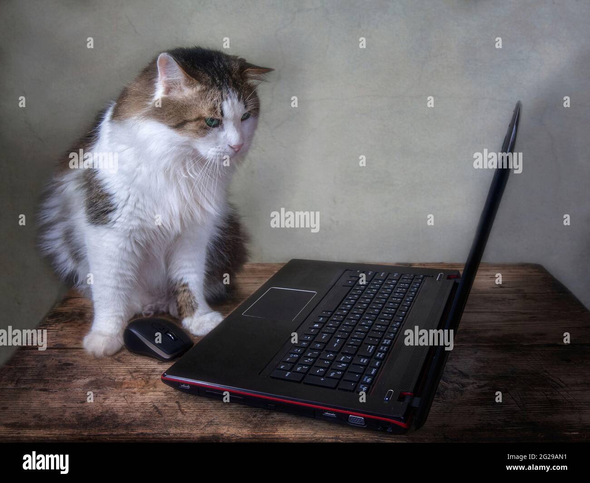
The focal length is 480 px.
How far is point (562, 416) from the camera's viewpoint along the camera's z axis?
72 cm

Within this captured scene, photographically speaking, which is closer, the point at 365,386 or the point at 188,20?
the point at 365,386

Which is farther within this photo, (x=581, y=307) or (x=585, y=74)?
(x=585, y=74)

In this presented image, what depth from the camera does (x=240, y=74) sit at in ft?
3.33

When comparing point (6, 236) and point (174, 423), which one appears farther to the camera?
point (6, 236)

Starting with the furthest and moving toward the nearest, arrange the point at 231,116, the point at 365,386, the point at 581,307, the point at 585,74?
the point at 585,74, the point at 581,307, the point at 231,116, the point at 365,386

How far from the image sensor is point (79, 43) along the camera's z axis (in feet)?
3.90

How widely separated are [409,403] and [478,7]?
1.09 metres

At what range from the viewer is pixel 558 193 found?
141 cm

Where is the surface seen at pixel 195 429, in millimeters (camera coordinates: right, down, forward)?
(-146, 275, 705)

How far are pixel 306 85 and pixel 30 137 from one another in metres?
0.72

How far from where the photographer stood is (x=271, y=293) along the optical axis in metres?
1.08

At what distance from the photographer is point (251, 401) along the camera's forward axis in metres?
0.73

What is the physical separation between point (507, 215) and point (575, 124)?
1.00 feet

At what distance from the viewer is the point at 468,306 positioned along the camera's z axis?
1146 mm

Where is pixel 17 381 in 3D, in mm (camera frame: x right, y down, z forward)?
(-483, 243, 838)

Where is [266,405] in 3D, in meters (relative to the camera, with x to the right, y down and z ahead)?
(-0.04, 0.25, 0.72)

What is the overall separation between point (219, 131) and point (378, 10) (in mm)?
647

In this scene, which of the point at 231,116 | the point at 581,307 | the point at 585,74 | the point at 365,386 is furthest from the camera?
the point at 585,74

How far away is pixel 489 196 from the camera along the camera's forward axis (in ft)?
1.98

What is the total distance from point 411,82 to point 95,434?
3.72ft

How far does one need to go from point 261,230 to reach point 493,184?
0.95 metres

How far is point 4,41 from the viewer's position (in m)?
1.12
